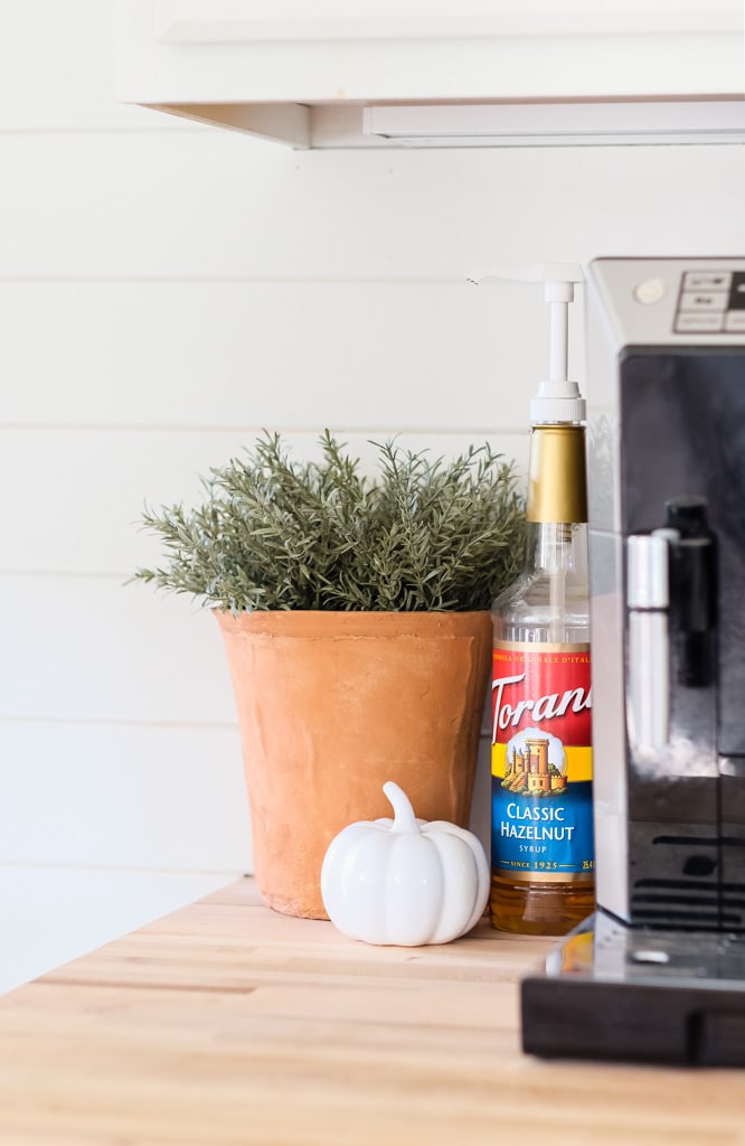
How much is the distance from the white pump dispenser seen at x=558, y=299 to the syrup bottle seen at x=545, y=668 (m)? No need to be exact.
0.2 m
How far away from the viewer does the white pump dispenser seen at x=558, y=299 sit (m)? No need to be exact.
1.3 m
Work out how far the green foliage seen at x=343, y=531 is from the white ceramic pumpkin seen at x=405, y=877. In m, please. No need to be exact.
0.2 m
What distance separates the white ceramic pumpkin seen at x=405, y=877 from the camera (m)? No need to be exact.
1.2 m
